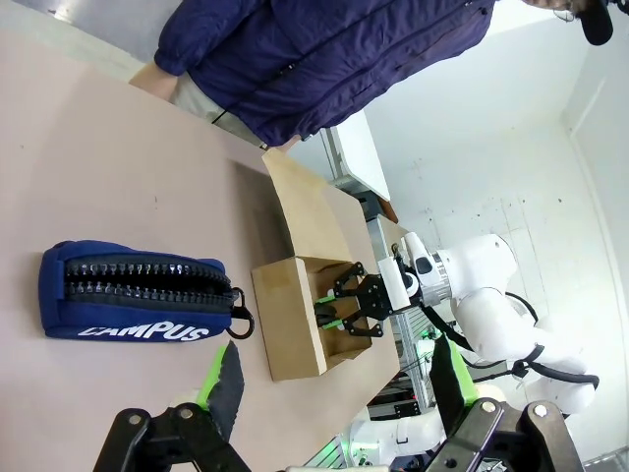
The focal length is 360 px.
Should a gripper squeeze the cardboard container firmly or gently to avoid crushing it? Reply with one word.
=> Gently
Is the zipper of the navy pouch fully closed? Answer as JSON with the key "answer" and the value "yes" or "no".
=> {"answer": "no"}
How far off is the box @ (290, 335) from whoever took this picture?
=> roughly 52.2cm
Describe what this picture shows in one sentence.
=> A navy zippered pouch and an open cardboard box sit on a table, with a white robot arm reaching its black gripper into the box and a person in a dark blue jacket standing nearby.
